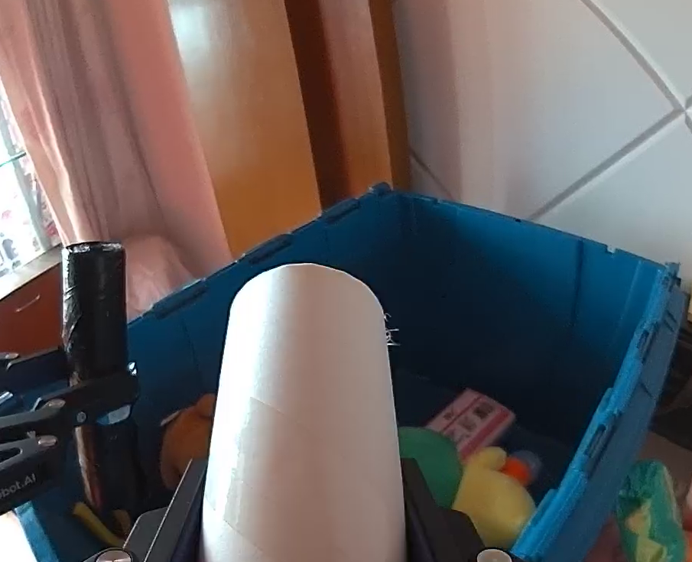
Input: Farther one, the pale cardboard tube located at (307,475) or the spot at (355,63)?
(a) the spot at (355,63) (b) the pale cardboard tube located at (307,475)
Output: a
Input: Quick one: depth of the black roll located at (96,315)?
(a) 19.3 cm (b) 34.4 cm
Output: a
Input: Quick one: depth of the spot at (371,56)?
(a) 30.9 cm (b) 64.5 cm
Output: b
Input: I'm wondering how far the pale cardboard tube located at (307,475) is from the black roll located at (96,315).
(a) 24.9 cm (b) 15.2 cm
Output: b
Input: What distance is there between the spot at (479,515) and the spot at (371,56)?
(a) 43.6 cm (b) 31.1 cm (c) 61.0 cm (d) 22.2 cm
Output: c
Input: Estimate how far from the lens the spot at (586,189) is.
(a) 64.0 cm (b) 41.3 cm
Output: a
Input: Work out which of the spot at (128,505) and the spot at (275,371) is closer to the camera.
(a) the spot at (128,505) (b) the spot at (275,371)
Output: b
Input: distance from camera to the spot at (479,515)?
(a) 20.4 cm (b) 36.4 cm
Output: b
